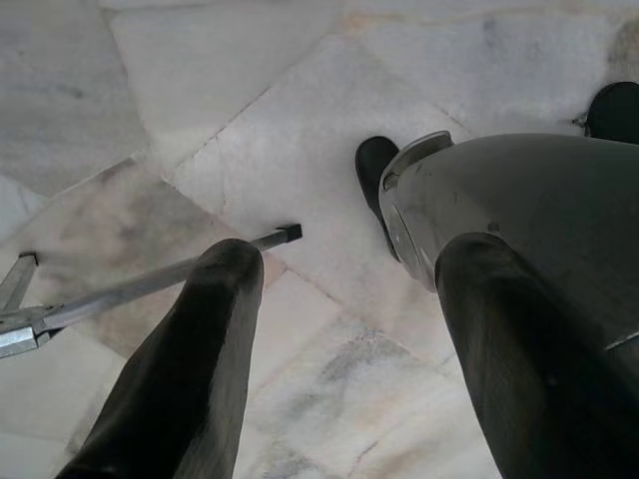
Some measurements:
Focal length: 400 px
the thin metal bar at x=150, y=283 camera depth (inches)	16.5
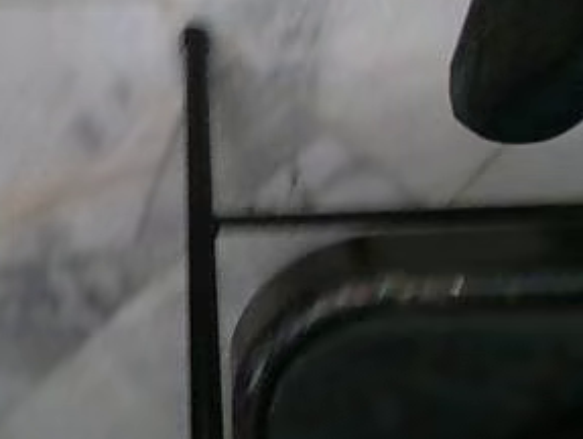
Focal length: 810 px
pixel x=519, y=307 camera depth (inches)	11.3
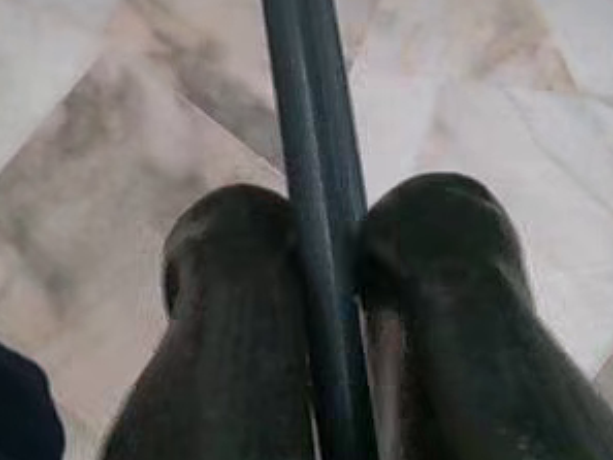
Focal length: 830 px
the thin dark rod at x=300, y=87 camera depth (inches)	3.7
